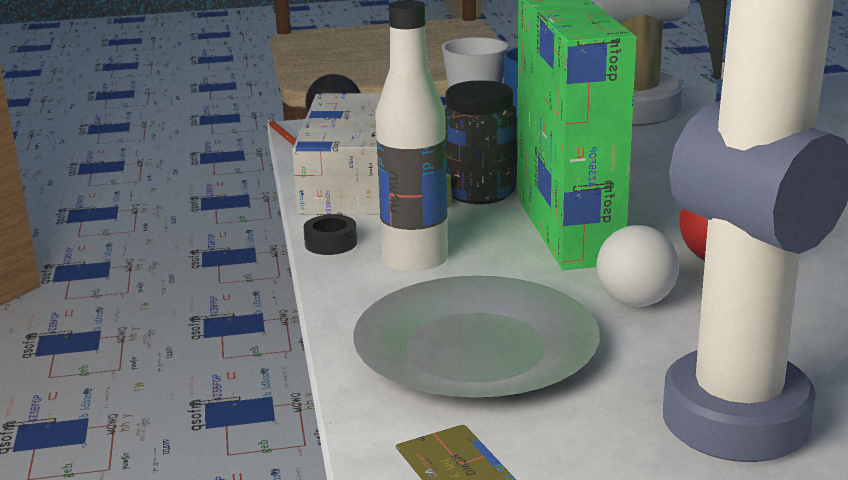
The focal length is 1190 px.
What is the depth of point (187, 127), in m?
3.271
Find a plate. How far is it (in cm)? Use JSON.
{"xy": [476, 336], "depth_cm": 93.7}
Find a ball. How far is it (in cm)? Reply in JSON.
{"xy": [637, 265], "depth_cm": 94.4}
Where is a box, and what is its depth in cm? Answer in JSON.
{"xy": [338, 156], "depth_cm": 114.4}
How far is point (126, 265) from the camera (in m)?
2.492
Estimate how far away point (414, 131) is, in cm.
99.9
